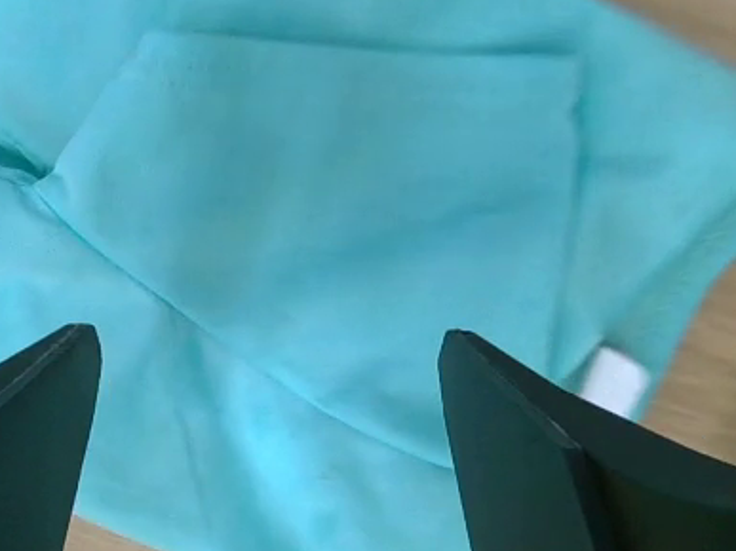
Prompt: How far must I push the gripper forward so the fingertips line up with the white label at (613,373)?
Response: ~0.043 metres

Prompt: The teal t-shirt at (240,181): still ahead of the fingertips after they advance 0.04 metres in the direction they face?
Response: Yes

Prompt: Which way to the white label at (613,373) from the tool tip, left or right?
Response: Right

Prompt: side-to-side offset of the teal t-shirt at (240,181) from fingertips
Response: 0.010 metres left

